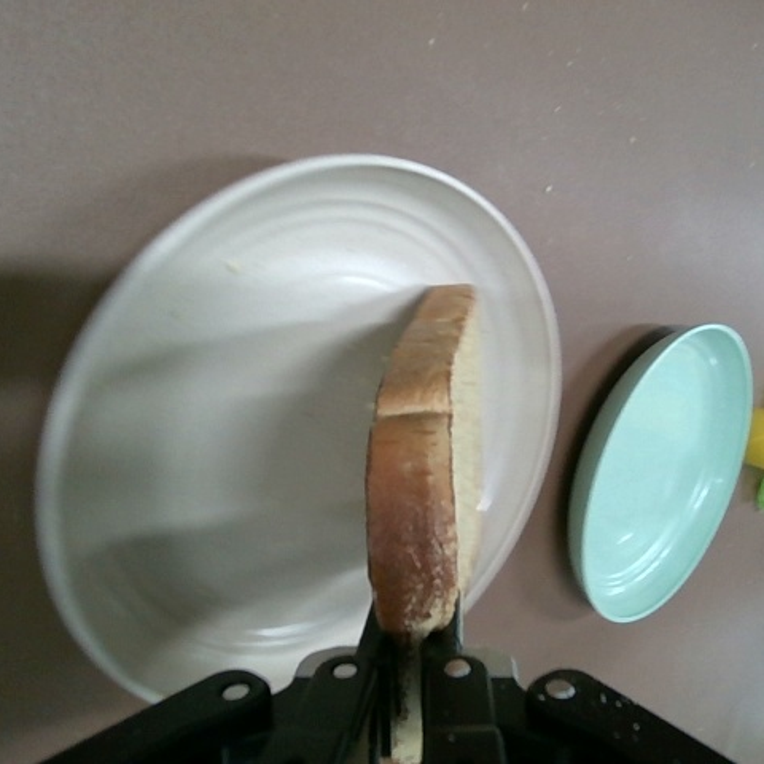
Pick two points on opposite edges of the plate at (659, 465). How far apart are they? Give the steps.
True size ≈ 19.7 cm
Opposite edges: (600, 614), (715, 326)
Size in pixels = √((715 - 600)² + (614 - 326)²) = 310 px
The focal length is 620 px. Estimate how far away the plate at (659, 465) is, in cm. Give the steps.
Depth = focal length × true size / size in pixels = 620 × 19.7 / 310 = 39.4 cm
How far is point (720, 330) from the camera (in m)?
0.394
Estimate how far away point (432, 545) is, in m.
0.123
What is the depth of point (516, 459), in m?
0.299
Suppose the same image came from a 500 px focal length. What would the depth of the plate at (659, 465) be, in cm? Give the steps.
Depth = focal length × true size / size in pixels = 500 × 19.7 / 310 = 31.8 cm
